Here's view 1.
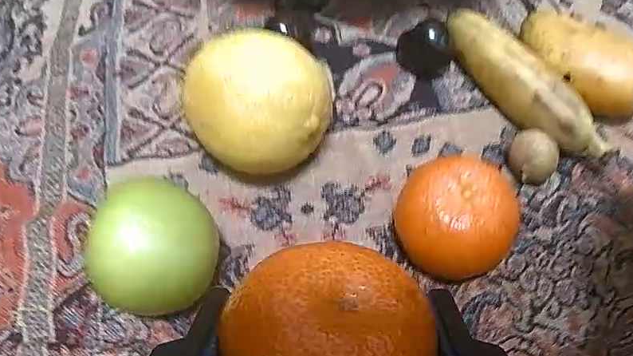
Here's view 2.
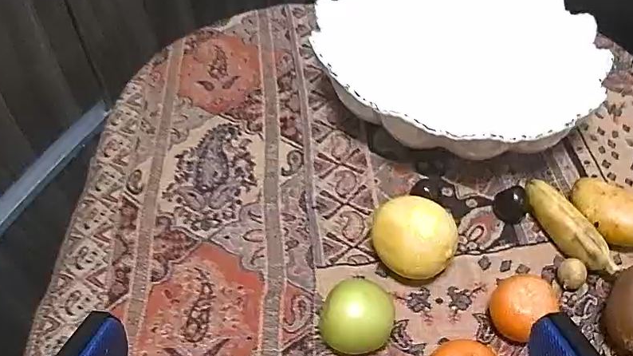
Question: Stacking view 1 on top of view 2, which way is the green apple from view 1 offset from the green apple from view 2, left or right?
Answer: left

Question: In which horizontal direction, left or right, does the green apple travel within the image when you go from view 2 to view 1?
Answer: left

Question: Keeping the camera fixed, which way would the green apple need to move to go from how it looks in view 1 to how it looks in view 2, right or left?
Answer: right

